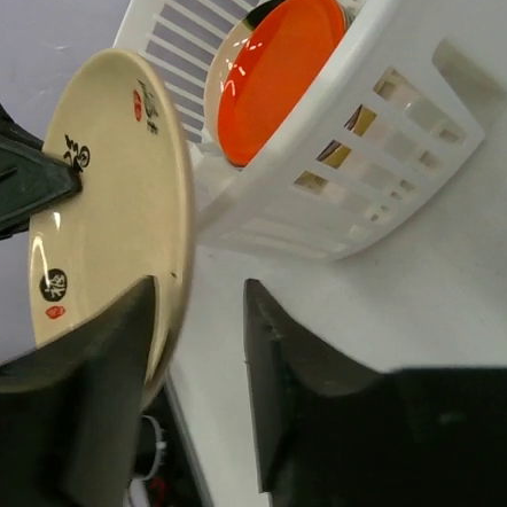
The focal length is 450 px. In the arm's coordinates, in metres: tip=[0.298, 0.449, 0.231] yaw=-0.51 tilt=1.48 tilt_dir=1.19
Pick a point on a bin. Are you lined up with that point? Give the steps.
Bin: at (426, 84)
Where the gripper would land if lowered vertically: (200, 288)
Offset right in the picture ≈ 0.051 m
Offset up in the picture ≈ 0.128 m
Picture right, in the arm's axes = (cos(yaw), sin(yaw)) = (cos(-0.51), sin(-0.51)) = (0.873, -0.488)
Picture up, in the arm's axes = (-sin(yaw), cos(yaw)) = (0.488, 0.873)
Move = offset right · picture right + offset up · picture up = 0.051 · (0.873, -0.488) + 0.128 · (0.488, 0.873) = (0.107, 0.087) m
Goal = tip + move = (0.298, 0.449) + (0.107, 0.087) = (0.405, 0.536) m
Distance to move = √(0.107² + 0.087²) = 0.138 m
Lined up (within 0.02 m)? 0.138 ≥ 0.02, so no
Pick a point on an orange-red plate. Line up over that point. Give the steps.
Orange-red plate: at (282, 60)
Where the gripper would land if lowered vertically: (200, 288)
Offset right in the picture ≈ -0.057 m (measured parallel to the ground, though from here the point appears right of the landing spot)
Offset up in the picture ≈ 0.266 m
Picture right, in the arm's axes = (cos(yaw), sin(yaw)) = (cos(-0.51), sin(-0.51)) = (0.873, -0.488)
Picture up, in the arm's axes = (-sin(yaw), cos(yaw)) = (0.488, 0.873)
Move = offset right · picture right + offset up · picture up = -0.057 · (0.873, -0.488) + 0.266 · (0.488, 0.873) = (0.080, 0.260) m
Goal = tip + move = (0.298, 0.449) + (0.080, 0.260) = (0.378, 0.709) m
Distance to move = √(0.080² + 0.260²) = 0.272 m
Already lined up (within 0.02 m)? 0.272 ≥ 0.02, so no
